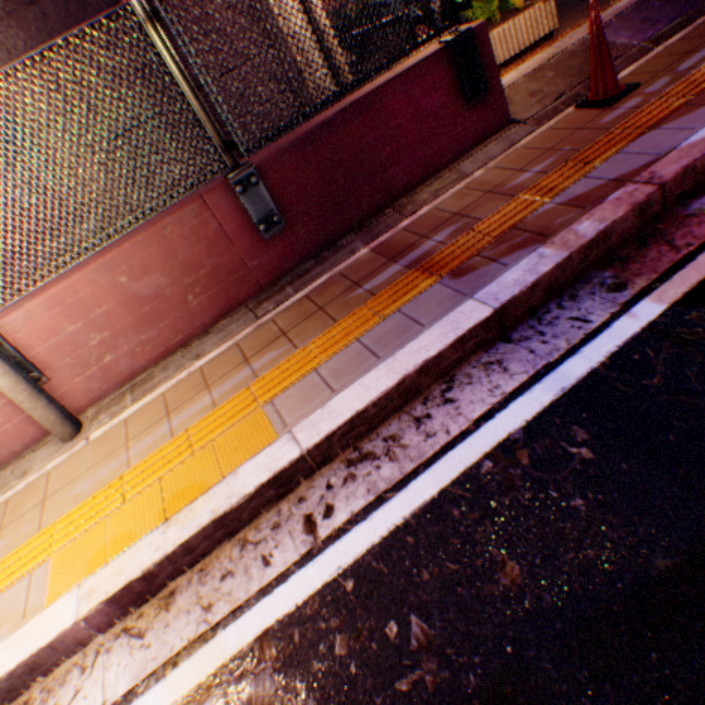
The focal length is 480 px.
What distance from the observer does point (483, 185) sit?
4.14 meters

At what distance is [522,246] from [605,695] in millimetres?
2448

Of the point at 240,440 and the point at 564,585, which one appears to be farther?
the point at 240,440

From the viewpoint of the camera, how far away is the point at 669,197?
3.08 m

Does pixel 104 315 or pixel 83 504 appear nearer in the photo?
pixel 83 504

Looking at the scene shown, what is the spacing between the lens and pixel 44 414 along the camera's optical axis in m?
3.73

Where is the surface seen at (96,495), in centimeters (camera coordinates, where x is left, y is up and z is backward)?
(168, -94, -317)

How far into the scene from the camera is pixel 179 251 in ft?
13.0

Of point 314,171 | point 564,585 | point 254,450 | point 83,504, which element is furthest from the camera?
point 314,171

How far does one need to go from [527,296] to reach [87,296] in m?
3.28

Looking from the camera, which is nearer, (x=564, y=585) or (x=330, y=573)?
(x=564, y=585)

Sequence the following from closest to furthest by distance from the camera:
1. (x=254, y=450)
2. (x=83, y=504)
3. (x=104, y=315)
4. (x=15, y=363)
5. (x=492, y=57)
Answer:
1. (x=254, y=450)
2. (x=83, y=504)
3. (x=15, y=363)
4. (x=104, y=315)
5. (x=492, y=57)

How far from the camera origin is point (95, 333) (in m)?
3.93

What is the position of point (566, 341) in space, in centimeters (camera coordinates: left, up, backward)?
(-118, 7, -266)

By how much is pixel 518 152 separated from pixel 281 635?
4.21 meters

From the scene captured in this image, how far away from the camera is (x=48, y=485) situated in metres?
3.56

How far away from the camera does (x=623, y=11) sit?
212 inches

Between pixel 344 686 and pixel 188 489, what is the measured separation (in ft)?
4.60

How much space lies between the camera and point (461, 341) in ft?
9.17

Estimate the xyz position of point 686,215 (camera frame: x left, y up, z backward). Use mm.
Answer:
(-2092, 864, -2990)

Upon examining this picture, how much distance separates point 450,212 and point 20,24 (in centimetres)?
406

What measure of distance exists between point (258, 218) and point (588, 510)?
325cm

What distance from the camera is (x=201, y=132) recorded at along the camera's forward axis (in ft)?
11.6
